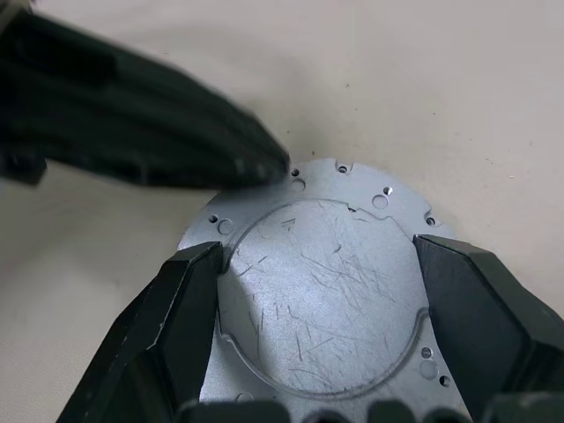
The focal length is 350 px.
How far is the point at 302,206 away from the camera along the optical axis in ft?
0.358

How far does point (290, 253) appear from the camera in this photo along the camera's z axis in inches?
4.05

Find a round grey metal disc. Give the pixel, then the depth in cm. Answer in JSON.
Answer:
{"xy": [322, 292], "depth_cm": 9.7}

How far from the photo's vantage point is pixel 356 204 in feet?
0.357

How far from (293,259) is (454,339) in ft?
0.150

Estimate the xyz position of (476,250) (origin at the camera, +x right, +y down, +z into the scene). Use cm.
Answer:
(4.5, 0.9, 8.0)

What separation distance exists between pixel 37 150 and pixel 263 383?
0.286 ft

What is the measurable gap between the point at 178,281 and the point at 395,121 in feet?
0.425

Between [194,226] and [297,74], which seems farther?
[297,74]

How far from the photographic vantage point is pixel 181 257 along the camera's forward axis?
8.5 centimetres

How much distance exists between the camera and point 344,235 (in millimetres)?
104

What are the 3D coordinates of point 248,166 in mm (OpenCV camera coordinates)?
(-10, -14, 100)

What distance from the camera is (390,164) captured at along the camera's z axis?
0.152 m

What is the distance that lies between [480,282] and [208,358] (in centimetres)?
6.4

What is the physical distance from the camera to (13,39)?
0.278 ft

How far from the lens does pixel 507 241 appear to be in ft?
0.440

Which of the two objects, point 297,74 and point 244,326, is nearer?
point 244,326
